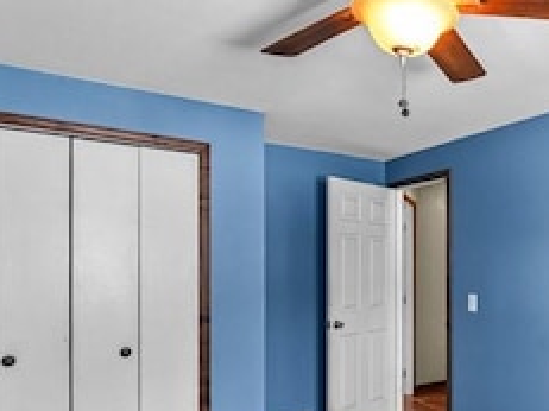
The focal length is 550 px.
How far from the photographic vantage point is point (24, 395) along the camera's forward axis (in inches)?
122

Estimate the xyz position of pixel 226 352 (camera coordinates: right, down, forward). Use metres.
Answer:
(-0.24, 0.90, 3.50)

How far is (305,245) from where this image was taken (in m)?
4.57

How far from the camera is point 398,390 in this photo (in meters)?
4.45

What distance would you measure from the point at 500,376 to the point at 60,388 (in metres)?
2.49

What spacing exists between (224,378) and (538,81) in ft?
8.13

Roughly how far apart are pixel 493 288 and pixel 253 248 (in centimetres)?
159

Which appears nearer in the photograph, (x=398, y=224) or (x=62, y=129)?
(x=62, y=129)

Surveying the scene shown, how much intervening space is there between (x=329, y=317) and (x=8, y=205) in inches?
79.3

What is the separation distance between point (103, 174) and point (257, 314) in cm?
111

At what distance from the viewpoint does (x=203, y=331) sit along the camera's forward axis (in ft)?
11.3

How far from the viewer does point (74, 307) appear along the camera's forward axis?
3239 mm

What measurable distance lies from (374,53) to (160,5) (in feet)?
2.75

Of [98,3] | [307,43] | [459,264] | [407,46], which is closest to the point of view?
[407,46]

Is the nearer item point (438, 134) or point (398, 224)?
point (438, 134)

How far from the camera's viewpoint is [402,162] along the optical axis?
4650 millimetres

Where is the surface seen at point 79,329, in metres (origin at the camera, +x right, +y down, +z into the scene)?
(-0.90, 0.66, 3.23)

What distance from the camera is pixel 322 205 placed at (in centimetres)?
462

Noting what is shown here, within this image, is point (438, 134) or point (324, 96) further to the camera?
point (438, 134)

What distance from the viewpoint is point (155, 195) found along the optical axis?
3448 millimetres

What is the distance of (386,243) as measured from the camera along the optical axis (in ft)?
14.9

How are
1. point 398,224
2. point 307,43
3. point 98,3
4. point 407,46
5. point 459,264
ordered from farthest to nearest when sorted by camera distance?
point 398,224
point 459,264
point 98,3
point 307,43
point 407,46

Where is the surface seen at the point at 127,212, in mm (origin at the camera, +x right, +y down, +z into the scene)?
(-691, 74, 3392)
